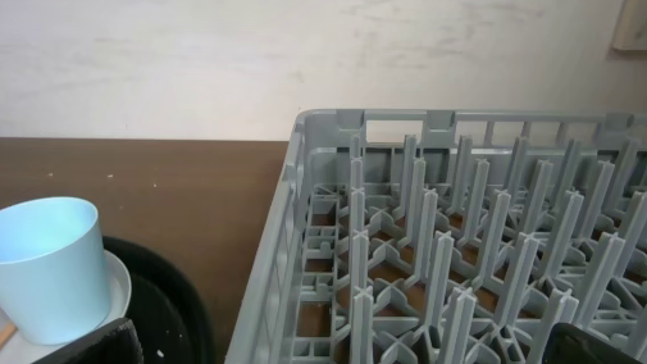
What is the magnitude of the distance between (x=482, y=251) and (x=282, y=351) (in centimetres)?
18.2

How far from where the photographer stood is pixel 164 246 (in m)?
0.411

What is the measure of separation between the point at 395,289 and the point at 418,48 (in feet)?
1.194

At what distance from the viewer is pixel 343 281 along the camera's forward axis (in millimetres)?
333

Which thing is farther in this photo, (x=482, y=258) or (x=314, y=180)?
(x=314, y=180)

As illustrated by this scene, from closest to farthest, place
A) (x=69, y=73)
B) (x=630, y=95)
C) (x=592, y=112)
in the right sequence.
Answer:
1. (x=592, y=112)
2. (x=630, y=95)
3. (x=69, y=73)

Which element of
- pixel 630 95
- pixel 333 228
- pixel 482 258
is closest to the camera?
pixel 482 258

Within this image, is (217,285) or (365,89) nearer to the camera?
(217,285)

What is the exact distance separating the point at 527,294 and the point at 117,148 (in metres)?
0.575

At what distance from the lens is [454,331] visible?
0.225m

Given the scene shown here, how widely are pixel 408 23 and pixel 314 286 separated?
378 mm

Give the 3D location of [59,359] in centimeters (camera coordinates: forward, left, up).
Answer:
(7.2, 4.6, -3.1)

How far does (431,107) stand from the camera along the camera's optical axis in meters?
0.599

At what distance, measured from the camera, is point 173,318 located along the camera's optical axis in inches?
12.47

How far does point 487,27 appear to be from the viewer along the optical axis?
542 millimetres

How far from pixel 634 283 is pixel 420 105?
34.9cm

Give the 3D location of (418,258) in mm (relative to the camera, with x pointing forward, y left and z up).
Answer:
(339, -78, -63)

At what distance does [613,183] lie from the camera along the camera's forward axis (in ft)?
1.382

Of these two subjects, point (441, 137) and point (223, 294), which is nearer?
point (223, 294)

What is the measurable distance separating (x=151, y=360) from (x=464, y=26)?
1.691 feet

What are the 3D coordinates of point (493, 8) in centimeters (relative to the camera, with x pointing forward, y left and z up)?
(53.0, -22.0, 22.4)

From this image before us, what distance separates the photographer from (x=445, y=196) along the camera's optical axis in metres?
0.464

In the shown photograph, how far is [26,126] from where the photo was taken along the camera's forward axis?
0.658 meters
